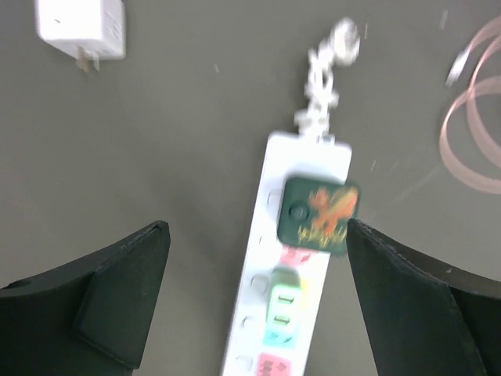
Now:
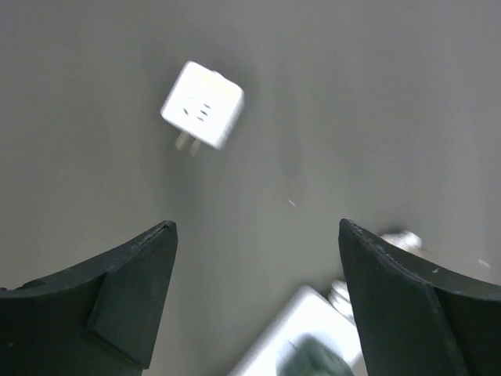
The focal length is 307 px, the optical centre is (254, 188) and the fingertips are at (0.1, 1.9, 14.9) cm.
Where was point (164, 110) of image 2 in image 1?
[40, 30]
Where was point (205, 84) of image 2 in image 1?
out of view
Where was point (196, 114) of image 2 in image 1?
[66, 18]
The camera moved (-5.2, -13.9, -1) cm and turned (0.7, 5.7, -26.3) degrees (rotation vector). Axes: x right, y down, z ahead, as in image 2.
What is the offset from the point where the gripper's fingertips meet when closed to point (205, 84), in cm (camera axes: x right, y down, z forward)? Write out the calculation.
Same point in image 1: out of view, so can't triangulate
Depth by eye: about 27.4 cm
Right of the camera = (x - centre x) * depth / focal length = (205 - 254) * 27.4 / 307 = -4.4 cm
Down from the camera = (y - centre y) * depth / focal length = (84 - 188) * 27.4 / 307 = -9.3 cm
From the fingertips = (right, down, depth) - fingertips = (-4.4, -9.3, 27.4) - (0.1, 1.9, 14.9) = (-4.5, -11.2, 12.5) cm
Would closing now pinch that exact spot? no
